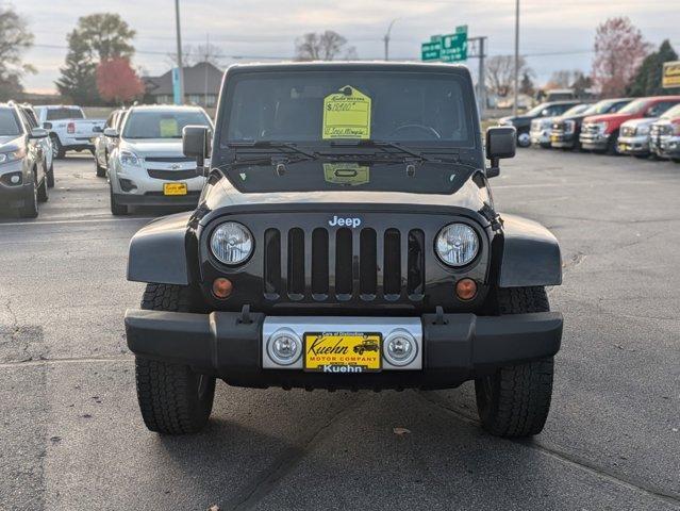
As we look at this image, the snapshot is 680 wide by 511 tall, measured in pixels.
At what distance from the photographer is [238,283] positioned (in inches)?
152

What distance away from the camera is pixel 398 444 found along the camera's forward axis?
425 cm

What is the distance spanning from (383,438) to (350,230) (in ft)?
3.83

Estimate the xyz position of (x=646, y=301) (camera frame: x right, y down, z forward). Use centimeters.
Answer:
(260, 39, 735)

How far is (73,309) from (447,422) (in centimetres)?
375

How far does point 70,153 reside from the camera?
113ft

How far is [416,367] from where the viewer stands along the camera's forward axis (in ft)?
11.9

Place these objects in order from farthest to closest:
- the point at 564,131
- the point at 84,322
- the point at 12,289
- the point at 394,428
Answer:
the point at 564,131, the point at 12,289, the point at 84,322, the point at 394,428

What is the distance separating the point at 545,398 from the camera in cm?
405

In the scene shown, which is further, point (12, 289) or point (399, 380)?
point (12, 289)

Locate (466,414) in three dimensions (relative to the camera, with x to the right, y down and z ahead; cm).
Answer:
(68, 86, 466)

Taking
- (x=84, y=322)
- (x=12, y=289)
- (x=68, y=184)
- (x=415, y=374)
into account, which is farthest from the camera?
(x=68, y=184)

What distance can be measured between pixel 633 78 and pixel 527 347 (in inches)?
2598

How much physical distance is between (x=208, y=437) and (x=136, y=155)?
9.17 metres

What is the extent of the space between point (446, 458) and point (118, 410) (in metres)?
1.82

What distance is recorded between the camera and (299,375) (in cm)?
374

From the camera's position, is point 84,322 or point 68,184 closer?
point 84,322

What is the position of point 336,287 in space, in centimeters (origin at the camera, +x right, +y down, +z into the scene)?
(-1, 14, 381)

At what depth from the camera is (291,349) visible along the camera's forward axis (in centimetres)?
363

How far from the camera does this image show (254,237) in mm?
3820

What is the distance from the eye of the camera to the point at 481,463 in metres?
4.01

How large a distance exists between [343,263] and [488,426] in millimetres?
1187

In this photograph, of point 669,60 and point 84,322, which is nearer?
point 84,322
